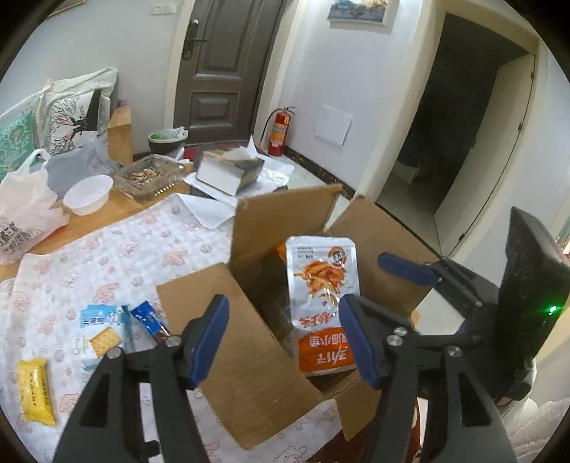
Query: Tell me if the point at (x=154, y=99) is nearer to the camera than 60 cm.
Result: No
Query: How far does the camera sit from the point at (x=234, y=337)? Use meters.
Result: 0.151 m
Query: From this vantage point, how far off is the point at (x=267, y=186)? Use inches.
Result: 19.8 in
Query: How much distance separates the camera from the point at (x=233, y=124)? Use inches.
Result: 76.0 in
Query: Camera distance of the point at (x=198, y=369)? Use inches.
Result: 2.7 in
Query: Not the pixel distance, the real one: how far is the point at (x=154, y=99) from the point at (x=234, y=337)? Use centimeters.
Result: 172.7 cm
